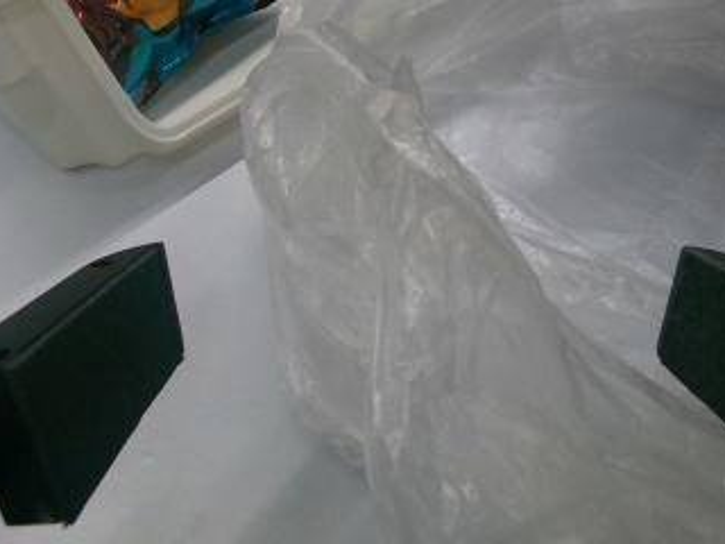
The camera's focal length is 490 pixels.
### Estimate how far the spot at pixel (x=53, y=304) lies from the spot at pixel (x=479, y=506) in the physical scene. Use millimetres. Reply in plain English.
It's about 84 millimetres.

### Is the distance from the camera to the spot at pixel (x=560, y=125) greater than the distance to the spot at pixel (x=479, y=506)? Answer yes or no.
Yes

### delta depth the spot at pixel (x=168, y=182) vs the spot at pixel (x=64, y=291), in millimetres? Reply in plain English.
Something like 141 millimetres.

